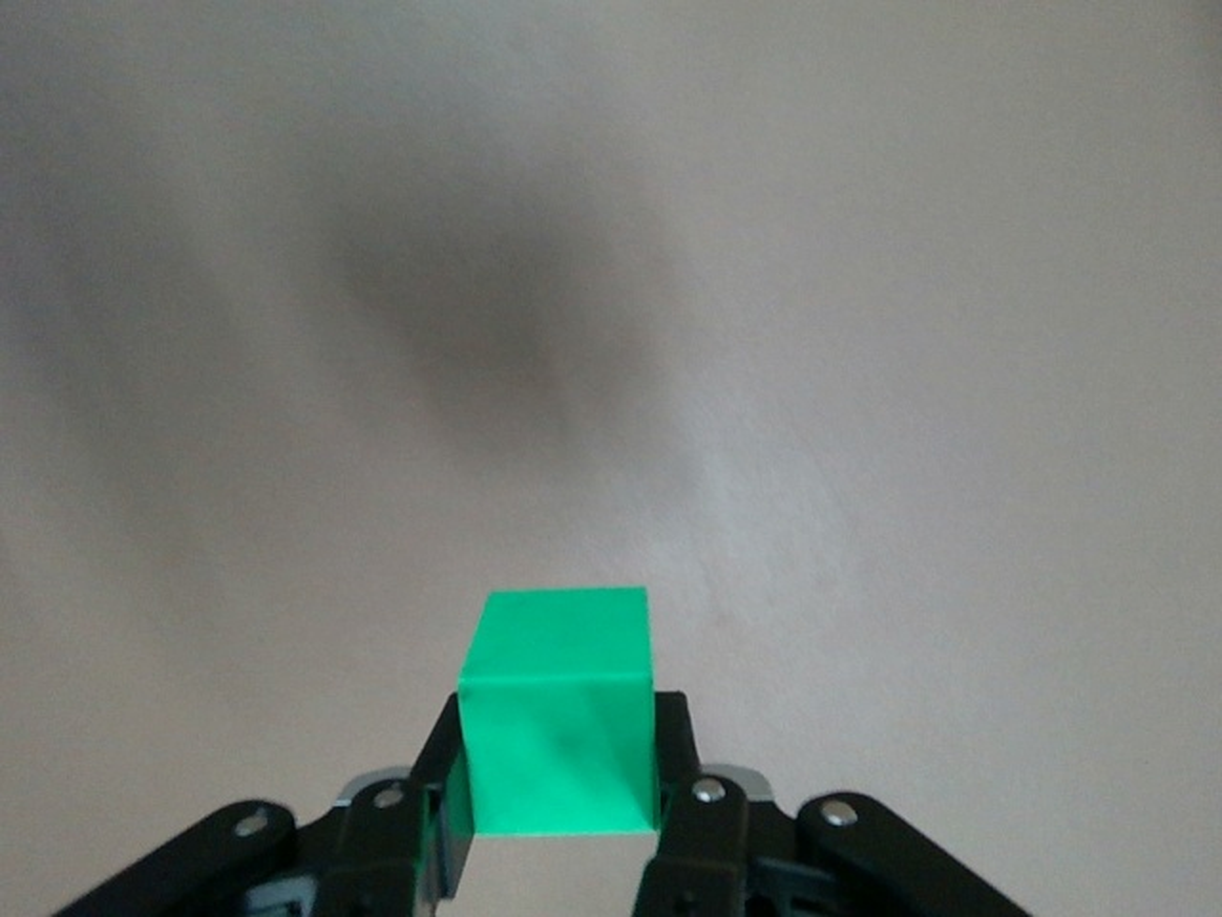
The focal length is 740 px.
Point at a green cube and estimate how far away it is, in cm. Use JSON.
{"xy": [558, 673], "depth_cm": 12.9}
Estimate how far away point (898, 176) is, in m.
0.290
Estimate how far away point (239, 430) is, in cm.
30.8
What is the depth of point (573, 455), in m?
0.308
